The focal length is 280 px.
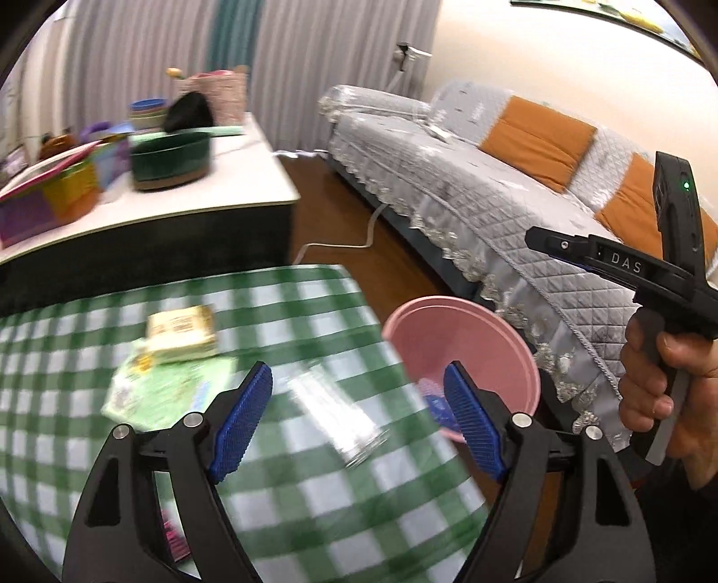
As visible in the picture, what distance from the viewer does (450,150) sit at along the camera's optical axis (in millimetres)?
888

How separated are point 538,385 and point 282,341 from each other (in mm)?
349

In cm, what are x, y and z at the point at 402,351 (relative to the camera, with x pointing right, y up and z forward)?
(7.4, -10.2, 46.4)

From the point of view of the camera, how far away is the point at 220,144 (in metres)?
0.497

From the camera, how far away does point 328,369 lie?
0.858ft

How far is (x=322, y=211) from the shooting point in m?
1.187

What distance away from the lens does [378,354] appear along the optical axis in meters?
0.285

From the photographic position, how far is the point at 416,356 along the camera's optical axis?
0.496m

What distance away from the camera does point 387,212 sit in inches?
43.21

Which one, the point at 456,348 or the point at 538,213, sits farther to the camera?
the point at 538,213

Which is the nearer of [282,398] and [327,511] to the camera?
[327,511]

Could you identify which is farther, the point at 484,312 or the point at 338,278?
the point at 484,312

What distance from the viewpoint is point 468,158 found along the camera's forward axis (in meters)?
0.833

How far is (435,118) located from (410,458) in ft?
6.295

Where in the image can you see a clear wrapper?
(337,413)

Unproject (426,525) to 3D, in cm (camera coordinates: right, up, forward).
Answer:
(5.3, -18.7, 15.8)

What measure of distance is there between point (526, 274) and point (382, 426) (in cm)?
52.3

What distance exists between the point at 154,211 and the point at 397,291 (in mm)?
719
